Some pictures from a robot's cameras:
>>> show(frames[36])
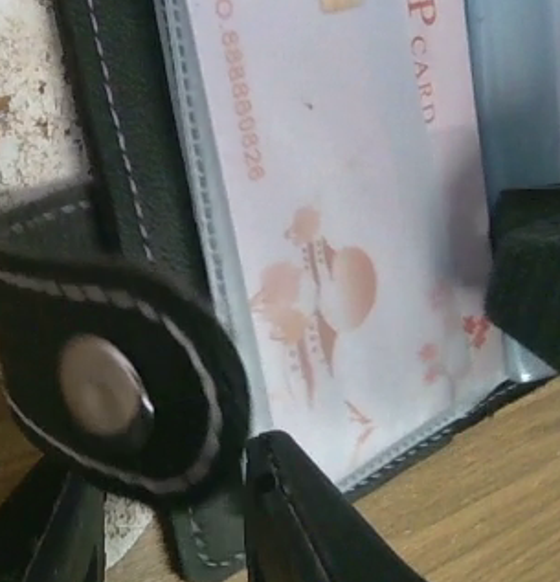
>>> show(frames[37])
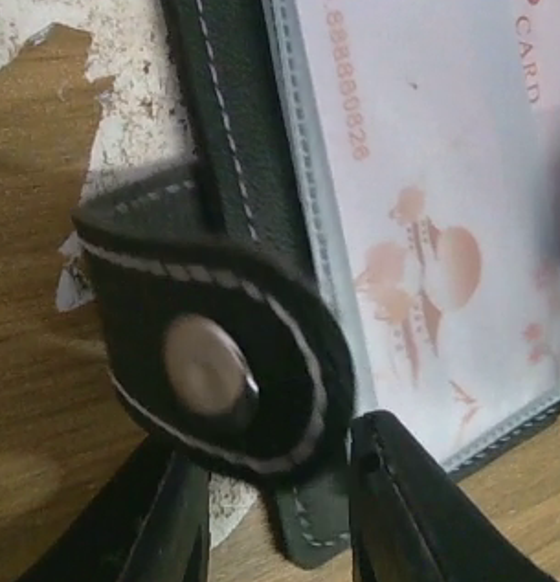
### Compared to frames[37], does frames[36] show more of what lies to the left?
No.

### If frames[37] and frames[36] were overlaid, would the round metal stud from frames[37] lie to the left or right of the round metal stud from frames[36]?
Right.

